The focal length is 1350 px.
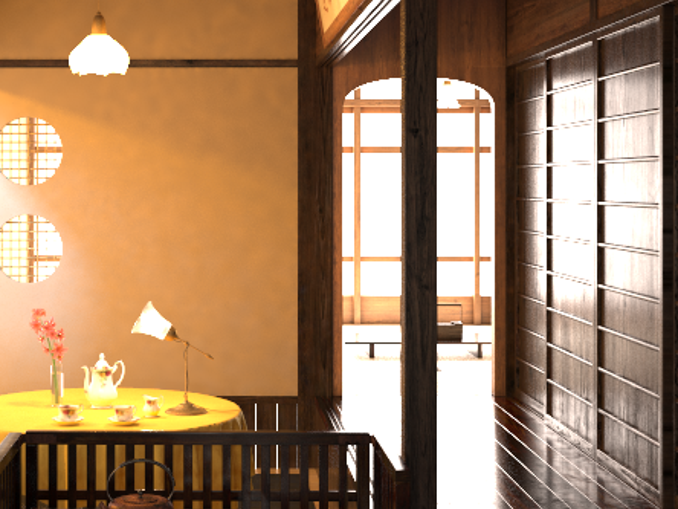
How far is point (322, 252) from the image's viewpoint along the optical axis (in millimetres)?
8288

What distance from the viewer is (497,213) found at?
27.5ft

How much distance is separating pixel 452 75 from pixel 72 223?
2.49 metres

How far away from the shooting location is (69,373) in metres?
8.20

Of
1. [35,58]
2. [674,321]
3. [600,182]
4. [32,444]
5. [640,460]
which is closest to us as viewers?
[32,444]

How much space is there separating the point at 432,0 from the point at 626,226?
6.77 feet

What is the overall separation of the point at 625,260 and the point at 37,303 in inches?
146

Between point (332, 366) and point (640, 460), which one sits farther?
point (332, 366)

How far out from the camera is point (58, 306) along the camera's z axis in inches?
322

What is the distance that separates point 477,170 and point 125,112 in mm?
5117

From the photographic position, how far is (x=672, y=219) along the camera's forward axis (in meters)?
5.55

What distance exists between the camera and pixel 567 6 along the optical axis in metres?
6.93

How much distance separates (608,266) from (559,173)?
978mm

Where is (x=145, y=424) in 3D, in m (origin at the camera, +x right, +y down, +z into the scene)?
(-0.84, 0.73, 5.84)

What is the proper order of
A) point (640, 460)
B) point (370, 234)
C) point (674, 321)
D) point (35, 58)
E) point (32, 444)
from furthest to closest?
point (370, 234)
point (35, 58)
point (640, 460)
point (674, 321)
point (32, 444)

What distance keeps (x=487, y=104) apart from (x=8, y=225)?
4499 mm

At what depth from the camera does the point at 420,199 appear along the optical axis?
4407mm

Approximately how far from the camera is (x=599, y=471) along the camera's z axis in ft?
20.7

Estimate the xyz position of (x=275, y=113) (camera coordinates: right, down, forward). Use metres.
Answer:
(-0.39, -0.86, 8.23)

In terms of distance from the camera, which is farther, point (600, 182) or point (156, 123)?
point (156, 123)

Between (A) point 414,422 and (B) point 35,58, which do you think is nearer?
(A) point 414,422

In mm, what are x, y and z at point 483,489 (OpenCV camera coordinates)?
(600, 989, 5879)

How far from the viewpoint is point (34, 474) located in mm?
4292
